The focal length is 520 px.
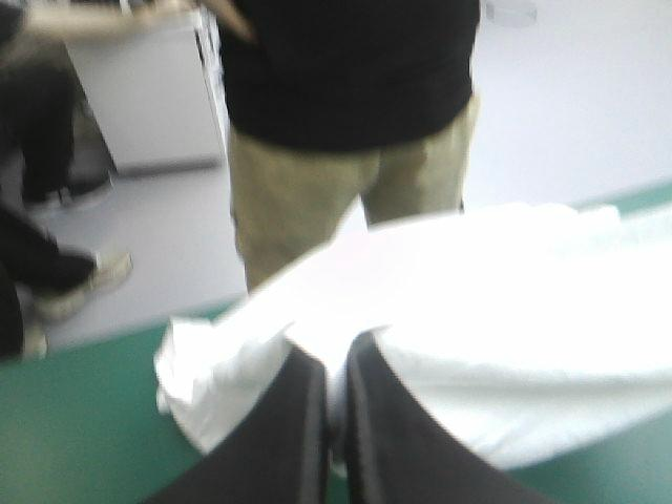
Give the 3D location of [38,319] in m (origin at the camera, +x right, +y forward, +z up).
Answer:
(-0.850, 1.520, -0.271)

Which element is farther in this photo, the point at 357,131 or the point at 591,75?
the point at 591,75

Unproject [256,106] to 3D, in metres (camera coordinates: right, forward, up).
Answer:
(-0.083, 0.572, 0.132)

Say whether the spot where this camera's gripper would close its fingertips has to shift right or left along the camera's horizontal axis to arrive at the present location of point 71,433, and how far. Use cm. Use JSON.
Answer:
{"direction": "left", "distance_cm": 22.7}

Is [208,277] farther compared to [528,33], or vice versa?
[528,33]

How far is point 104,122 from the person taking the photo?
1861 millimetres

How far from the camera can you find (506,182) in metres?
1.846

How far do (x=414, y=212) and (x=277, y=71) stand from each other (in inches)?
11.91

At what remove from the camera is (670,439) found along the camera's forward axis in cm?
43.8

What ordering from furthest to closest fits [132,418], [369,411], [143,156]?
[143,156] > [132,418] > [369,411]

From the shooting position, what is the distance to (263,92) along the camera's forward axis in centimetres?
55.6

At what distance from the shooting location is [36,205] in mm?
1890

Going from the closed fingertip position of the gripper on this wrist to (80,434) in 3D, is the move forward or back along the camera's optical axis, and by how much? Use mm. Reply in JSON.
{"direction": "forward", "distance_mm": 334}

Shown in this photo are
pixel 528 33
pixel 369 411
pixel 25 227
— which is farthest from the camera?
pixel 528 33

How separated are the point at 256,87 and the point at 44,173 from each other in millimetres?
1536

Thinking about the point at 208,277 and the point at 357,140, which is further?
the point at 208,277

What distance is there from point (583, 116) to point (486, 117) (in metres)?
0.387

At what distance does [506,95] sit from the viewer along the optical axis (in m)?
2.281

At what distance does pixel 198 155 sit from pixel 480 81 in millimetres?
1309

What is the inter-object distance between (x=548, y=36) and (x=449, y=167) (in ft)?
7.863

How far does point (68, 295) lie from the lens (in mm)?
1535

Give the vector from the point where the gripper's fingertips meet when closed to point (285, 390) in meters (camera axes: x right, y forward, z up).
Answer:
(-0.009, -0.033, 0.004)

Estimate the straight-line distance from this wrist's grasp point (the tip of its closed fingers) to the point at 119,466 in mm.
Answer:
396

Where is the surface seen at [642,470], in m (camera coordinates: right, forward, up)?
(0.249, 0.420, -0.197)

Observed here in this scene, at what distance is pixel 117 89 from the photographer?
1772mm

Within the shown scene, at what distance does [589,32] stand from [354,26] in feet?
8.875

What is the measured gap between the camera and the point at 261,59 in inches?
20.91
